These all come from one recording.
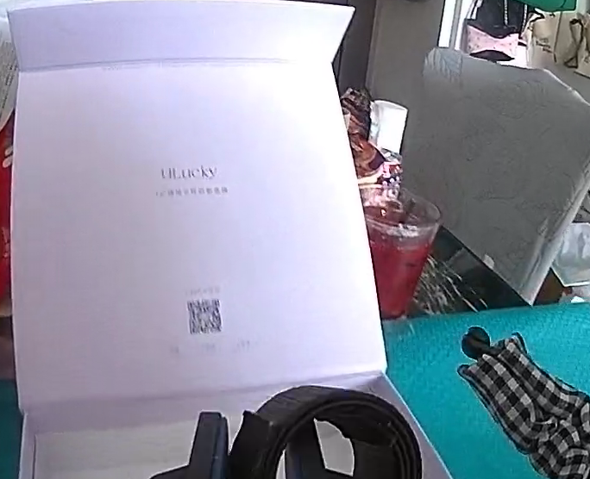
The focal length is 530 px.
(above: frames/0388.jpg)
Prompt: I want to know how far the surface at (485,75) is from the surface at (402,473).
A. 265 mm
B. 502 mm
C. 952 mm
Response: C

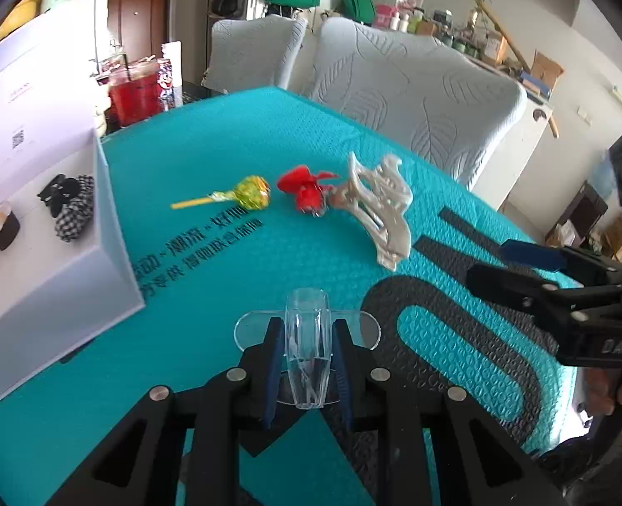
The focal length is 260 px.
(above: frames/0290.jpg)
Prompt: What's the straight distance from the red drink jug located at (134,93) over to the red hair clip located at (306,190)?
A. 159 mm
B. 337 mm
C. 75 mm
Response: B

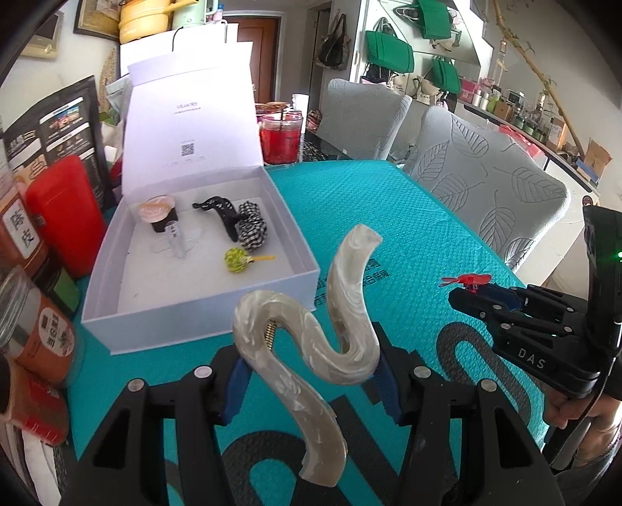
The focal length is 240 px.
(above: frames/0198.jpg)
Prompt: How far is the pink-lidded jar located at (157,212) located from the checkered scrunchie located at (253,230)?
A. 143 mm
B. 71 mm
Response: A

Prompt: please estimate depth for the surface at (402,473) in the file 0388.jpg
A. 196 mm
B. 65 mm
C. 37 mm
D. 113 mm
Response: D

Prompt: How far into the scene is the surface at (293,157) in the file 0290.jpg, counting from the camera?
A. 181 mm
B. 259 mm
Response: B

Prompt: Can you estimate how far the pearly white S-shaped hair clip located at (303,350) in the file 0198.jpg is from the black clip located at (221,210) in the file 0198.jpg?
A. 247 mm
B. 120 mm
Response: A

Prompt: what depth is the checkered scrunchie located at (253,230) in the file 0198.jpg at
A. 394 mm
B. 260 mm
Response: B

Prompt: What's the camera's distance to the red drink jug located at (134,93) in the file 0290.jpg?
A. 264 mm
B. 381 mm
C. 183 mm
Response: A

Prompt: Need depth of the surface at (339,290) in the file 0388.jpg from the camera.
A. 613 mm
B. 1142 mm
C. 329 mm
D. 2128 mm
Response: C

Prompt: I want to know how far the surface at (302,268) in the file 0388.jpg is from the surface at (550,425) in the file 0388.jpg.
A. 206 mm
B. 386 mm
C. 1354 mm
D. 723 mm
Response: A

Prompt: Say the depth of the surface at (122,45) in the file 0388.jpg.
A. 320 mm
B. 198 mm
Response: A

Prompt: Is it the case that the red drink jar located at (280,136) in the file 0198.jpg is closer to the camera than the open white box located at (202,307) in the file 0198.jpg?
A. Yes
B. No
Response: B

